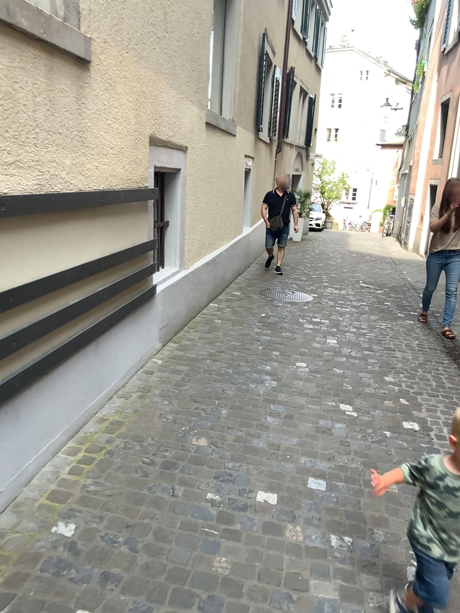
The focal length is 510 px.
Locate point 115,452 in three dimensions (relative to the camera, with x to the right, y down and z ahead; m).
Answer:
(-0.58, 0.78, 2.60)

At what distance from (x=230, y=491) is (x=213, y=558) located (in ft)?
1.47

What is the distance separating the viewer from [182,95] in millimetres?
4277

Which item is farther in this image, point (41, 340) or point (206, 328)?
point (206, 328)

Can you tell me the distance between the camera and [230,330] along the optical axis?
493 centimetres

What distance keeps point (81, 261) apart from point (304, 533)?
170 cm

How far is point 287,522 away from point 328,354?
2.39 meters

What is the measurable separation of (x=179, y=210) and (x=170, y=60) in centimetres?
128

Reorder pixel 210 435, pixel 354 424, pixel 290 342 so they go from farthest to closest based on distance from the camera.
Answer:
1. pixel 290 342
2. pixel 354 424
3. pixel 210 435

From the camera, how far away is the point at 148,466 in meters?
2.52

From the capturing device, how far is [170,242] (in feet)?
14.8

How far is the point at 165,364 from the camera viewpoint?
3896 mm

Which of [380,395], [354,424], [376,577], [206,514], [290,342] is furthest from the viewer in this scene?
[290,342]

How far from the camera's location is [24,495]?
85.7 inches

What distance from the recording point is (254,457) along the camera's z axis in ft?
8.91

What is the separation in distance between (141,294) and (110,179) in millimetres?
973

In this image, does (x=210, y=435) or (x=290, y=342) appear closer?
(x=210, y=435)

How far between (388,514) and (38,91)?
7.95ft

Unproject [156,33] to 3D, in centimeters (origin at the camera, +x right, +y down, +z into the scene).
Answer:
(-50, -183, 351)

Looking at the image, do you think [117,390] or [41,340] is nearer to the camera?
[41,340]

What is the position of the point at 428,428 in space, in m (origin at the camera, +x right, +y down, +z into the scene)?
(1.28, 0.83, 3.27)

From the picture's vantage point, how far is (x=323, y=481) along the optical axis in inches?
101

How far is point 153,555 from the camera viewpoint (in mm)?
1939
